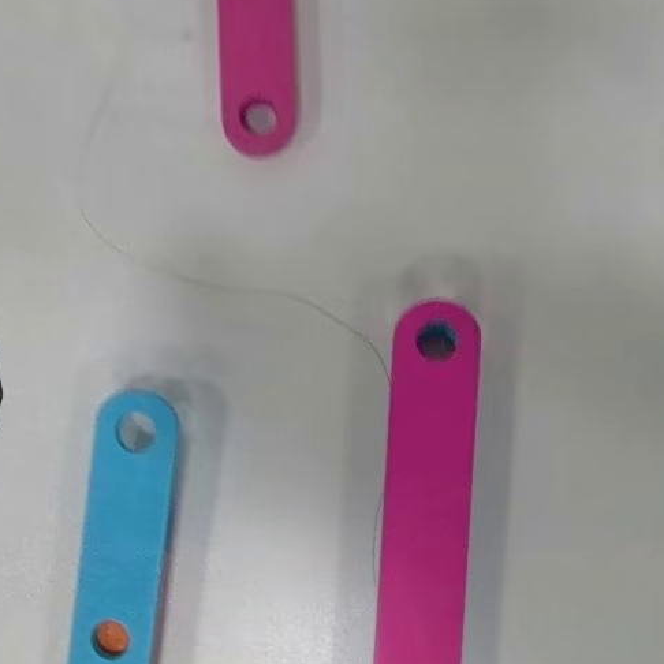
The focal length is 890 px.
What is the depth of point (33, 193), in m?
0.225
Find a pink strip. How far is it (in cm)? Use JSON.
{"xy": [432, 403], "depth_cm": 20.0}
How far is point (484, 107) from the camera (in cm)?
21.1
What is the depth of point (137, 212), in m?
0.221
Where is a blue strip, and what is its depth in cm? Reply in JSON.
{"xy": [129, 513], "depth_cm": 20.9}
